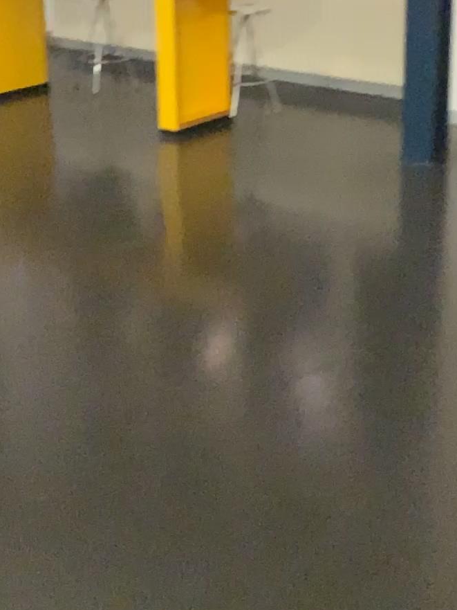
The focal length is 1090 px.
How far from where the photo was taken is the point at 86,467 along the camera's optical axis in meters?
2.73

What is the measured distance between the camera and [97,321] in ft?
11.4

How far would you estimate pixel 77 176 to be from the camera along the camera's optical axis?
191 inches

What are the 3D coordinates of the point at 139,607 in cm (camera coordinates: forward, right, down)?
(227, -17, 58)

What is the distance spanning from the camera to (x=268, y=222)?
4.24 metres

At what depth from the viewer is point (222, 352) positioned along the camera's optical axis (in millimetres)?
3264

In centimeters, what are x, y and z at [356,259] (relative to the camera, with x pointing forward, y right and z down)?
(389, 46, -16)

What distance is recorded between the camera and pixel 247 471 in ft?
8.83

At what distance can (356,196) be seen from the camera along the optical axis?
14.7ft

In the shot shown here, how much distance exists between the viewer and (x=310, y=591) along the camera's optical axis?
229 cm

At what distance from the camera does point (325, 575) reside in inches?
91.8
